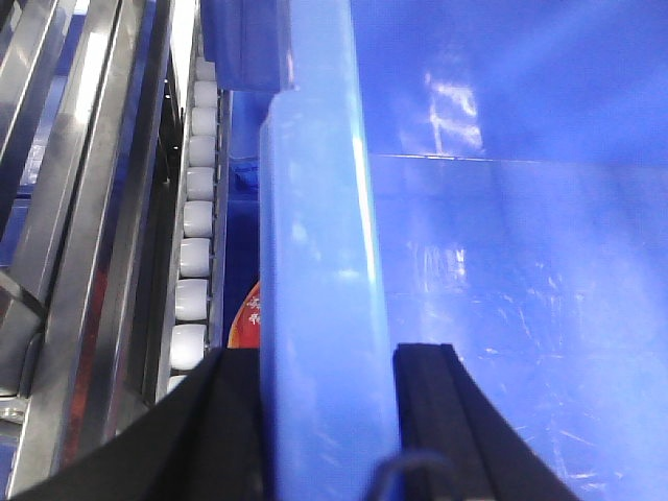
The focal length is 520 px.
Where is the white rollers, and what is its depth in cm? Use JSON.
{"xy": [196, 219], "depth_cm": 40.9}
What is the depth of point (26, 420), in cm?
30.2
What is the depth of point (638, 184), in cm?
33.5
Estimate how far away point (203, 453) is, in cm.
7.8
